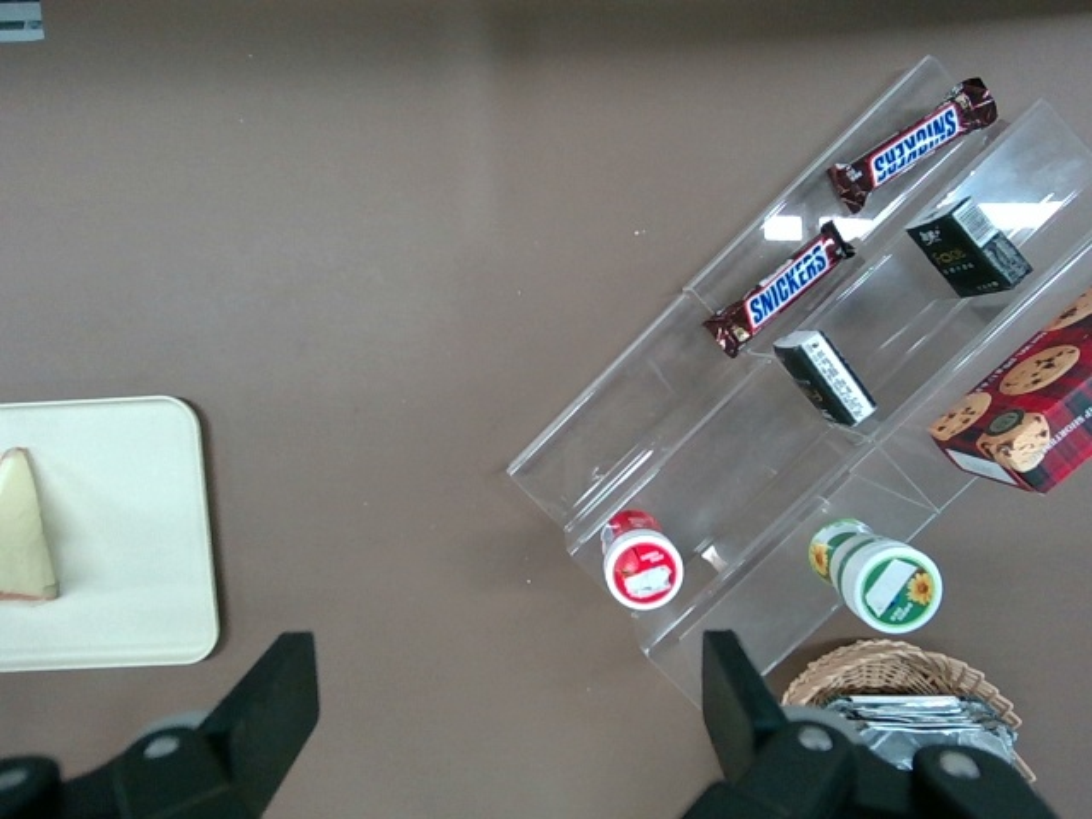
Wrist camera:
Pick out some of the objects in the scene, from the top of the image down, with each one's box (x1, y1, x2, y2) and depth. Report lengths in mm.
- clear plastic display rack: [508, 58, 1092, 701], 617 mm
- brown chocolate bar: [703, 222, 855, 357], 534 mm
- small black box: [773, 331, 877, 427], 460 mm
- red white plastic container: [601, 510, 684, 611], 436 mm
- green white plastic container: [809, 519, 944, 635], 394 mm
- round wicker basket: [781, 640, 1036, 783], 610 mm

